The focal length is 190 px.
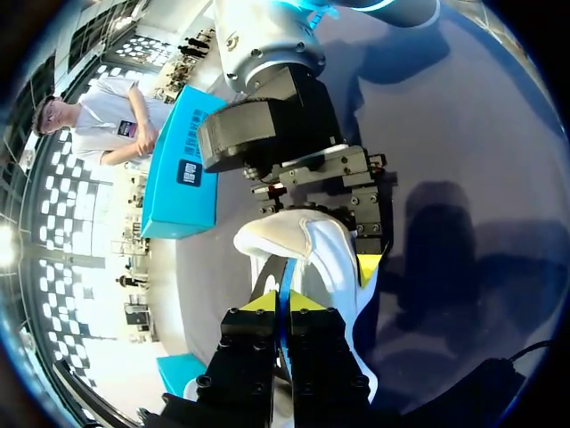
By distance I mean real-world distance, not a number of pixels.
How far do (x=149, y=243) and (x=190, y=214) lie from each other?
24.298 ft

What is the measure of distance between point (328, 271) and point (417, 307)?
0.110m

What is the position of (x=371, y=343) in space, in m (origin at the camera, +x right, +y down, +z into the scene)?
(0.092, 0.130, 0.148)

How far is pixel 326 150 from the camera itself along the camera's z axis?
0.400ft

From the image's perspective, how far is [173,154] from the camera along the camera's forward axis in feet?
1.080

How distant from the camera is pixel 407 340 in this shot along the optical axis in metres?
0.125

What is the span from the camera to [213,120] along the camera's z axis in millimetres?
85

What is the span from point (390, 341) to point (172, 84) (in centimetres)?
958.5

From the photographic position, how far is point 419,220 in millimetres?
139

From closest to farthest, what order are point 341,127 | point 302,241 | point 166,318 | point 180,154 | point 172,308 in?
point 302,241, point 341,127, point 180,154, point 172,308, point 166,318

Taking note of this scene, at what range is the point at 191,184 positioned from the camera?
35.6 centimetres

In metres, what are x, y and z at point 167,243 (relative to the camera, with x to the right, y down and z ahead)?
(-2.819, 0.617, 3.948)

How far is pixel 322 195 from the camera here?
0.711ft

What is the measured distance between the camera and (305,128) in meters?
0.107

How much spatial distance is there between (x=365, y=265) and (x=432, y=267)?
2.85 inches

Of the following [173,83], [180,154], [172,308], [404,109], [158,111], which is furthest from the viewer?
[173,83]

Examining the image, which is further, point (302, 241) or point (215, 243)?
point (215, 243)

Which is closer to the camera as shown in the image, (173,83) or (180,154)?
(180,154)

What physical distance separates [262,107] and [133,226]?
8230mm

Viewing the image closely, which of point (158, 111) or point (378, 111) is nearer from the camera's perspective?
point (378, 111)

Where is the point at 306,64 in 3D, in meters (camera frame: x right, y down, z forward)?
(0.020, -0.130, 0.120)

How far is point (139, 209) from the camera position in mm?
6055

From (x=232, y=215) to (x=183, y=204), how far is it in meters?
0.108
